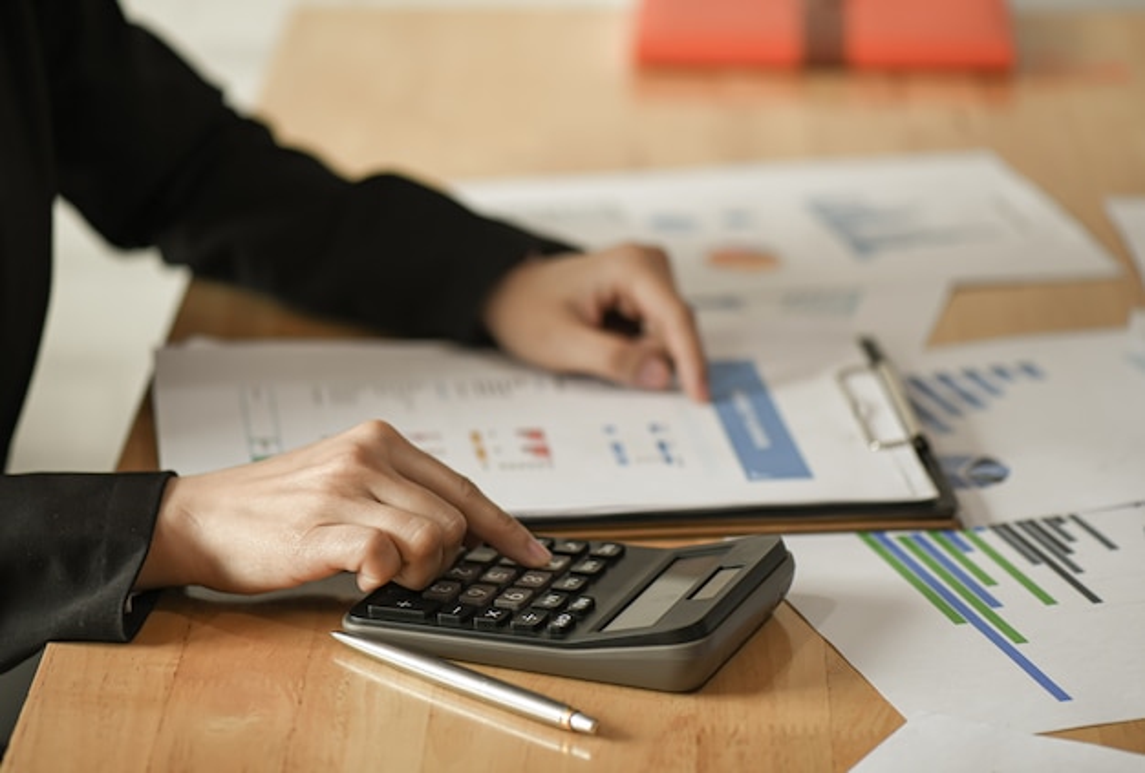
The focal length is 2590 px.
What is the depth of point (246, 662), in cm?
83.7
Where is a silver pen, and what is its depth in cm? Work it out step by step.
Location: (474, 684)
Endpoints: (331, 633), (595, 728)
Apparent span = √((595 − 331)² + (728 − 633)²) = 281 px
Real span ≈ 8.8 cm
Depth = focal length × real span / apparent span = 2590 × 8.8 / 281 = 81.1 cm
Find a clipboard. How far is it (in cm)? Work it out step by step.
Location: (586, 428)
Endpoints: (152, 395), (937, 466)
Apparent span = √((937 − 152)² + (466 − 395)²) = 788 px
Real span ≈ 30.0 cm
Depth = focal length × real span / apparent span = 2590 × 30.0 / 788 = 98.6 cm
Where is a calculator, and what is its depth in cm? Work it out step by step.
Location: (591, 609)
Endpoints: (342, 624), (785, 594)
Apparent span = √((785 − 342)² + (624 − 594)²) = 444 px
Real span ≈ 14.3 cm
Depth = focal length × real span / apparent span = 2590 × 14.3 / 444 = 83.4 cm
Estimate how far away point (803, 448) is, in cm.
96.9
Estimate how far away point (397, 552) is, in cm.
83.9
